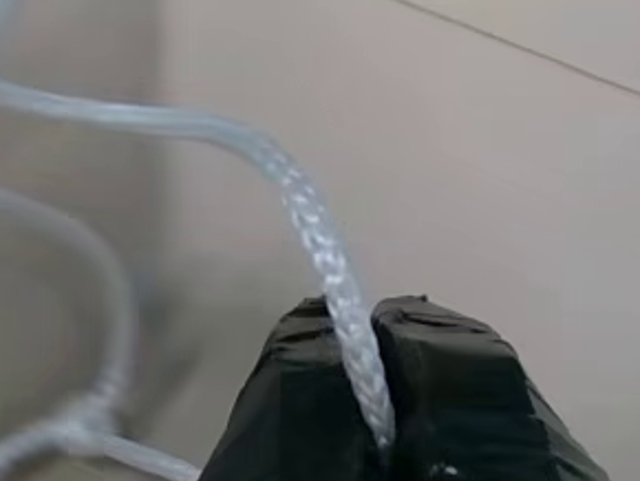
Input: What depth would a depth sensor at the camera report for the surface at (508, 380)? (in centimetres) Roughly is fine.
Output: 7 centimeters
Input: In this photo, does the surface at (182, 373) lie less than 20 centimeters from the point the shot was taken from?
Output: yes
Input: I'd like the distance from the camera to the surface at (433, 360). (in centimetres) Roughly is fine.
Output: 7 centimeters
